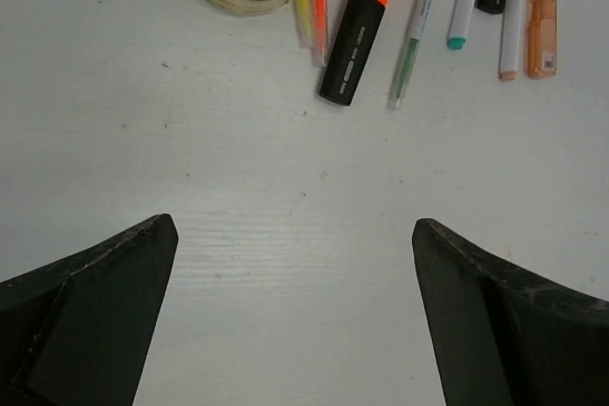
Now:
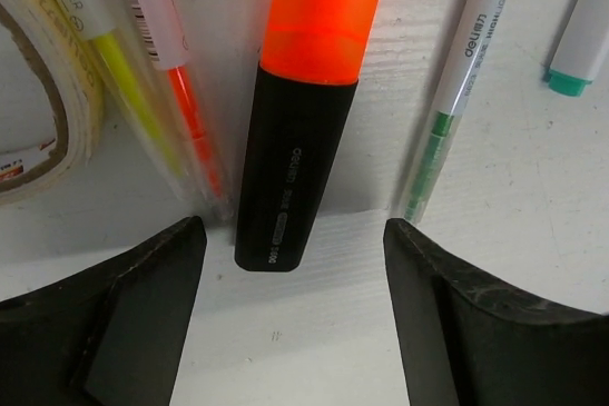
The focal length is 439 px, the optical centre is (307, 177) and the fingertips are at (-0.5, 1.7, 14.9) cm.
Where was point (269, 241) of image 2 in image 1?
[342, 78]
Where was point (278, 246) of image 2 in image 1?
[346, 82]
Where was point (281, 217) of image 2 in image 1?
[350, 63]
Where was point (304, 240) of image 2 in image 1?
[356, 85]
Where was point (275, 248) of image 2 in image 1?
[344, 83]
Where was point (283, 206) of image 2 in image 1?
[352, 57]
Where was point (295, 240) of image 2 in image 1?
[354, 82]
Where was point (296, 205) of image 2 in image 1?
[358, 58]
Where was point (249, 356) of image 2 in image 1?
[303, 189]
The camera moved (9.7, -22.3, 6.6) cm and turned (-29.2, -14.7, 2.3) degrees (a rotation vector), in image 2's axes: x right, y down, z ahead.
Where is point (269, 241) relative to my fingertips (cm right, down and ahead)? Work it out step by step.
Same point in image 1: (342, 78)
Lens distortion: small
Corrected for the turn = (342, 78) rotated by (29.2, 14.7, -2.3) degrees = (484, -242)
Disparity in y = -242 - 241 = -483 px
Pixels from centre = -242 - 177 = -419 px
Depth = (focal length × move down - pixels from centre × move ahead) / disparity = (439 × (-22.3) - (-419) × 6.6) / (-483) = (-9789.7 - (-2765.4)) / (-483) = -7024.3 / (-483) = 14.5 cm
Right of the camera = (x - centre x) × depth / focal length = (269 - 307) × 14.5 / 439 = -1.3 cm
Down from the camera = (y - centre y) × depth / focal length = (241 - 177) × 14.5 / 439 = 2.1 cm
From the fingertips = (right, down, depth) - fingertips = (-1.3, 2.1, 14.5) - (-0.5, 1.7, 14.9) = (-0.8, 0.4, -0.4) cm
Is that point where the fingertips would close? yes
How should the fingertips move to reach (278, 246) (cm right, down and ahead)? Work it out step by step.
Same point in image 1: (346, 82)
Lens distortion: small
Corrected for the turn = (346, 82) rotated by (29.2, 14.7, -2.3) degrees = (489, -236)
Disparity in y = -236 - 246 = -482 px
Pixels from centre = -236 - 177 = -413 px
Depth = (focal length × move down - pixels from centre × move ahead) / disparity = (439 × (-22.3) - (-413) × 6.6) / (-482) = (-9789.7 - (-2725.8)) / (-482) = -7063.9 / (-482) = 14.7 cm
Right of the camera = (x - centre x) × depth / focal length = (278 - 307) × 14.7 / 439 = -1.0 cm
Down from the camera = (y - centre y) × depth / focal length = (246 - 177) × 14.7 / 439 = 2.3 cm
From the fingertips = (right, down, depth) - fingertips = (-1.0, 2.3, 14.7) - (-0.5, 1.7, 14.9) = (-0.5, 0.6, -0.2) cm
Is that point where the fingertips would close? yes
